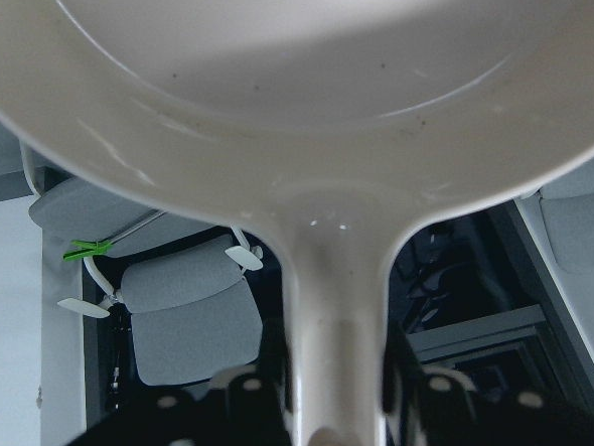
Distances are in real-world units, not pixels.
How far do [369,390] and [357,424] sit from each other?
0.010 m

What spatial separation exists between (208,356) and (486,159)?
146.7cm

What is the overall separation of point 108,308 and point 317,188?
1.660 meters

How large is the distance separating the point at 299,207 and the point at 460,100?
7.5 centimetres

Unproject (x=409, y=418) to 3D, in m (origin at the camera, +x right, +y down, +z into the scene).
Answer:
(0.027, 0.047, 0.112)

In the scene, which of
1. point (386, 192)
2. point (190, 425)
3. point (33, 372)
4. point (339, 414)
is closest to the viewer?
point (190, 425)

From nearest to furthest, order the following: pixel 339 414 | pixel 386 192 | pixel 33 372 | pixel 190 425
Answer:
pixel 190 425 → pixel 339 414 → pixel 386 192 → pixel 33 372

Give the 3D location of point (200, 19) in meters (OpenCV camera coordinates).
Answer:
(-0.034, -0.073, 0.170)

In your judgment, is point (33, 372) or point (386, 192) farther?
point (33, 372)

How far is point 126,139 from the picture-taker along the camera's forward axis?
159 millimetres

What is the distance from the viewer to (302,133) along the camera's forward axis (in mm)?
182

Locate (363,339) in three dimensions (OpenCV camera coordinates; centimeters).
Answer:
(2.0, 3.5, 14.0)

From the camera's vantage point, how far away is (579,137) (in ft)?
0.480

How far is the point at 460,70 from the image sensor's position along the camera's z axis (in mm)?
177

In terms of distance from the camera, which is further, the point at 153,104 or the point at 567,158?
the point at 153,104

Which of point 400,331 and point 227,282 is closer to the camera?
point 400,331

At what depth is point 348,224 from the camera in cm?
15.8

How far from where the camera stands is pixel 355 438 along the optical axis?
0.135 metres

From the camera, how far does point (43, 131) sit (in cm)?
13.9

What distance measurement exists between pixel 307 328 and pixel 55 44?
0.123 metres

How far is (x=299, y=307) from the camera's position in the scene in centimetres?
14.6

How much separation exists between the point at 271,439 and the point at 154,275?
1.567 metres

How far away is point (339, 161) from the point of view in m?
0.173
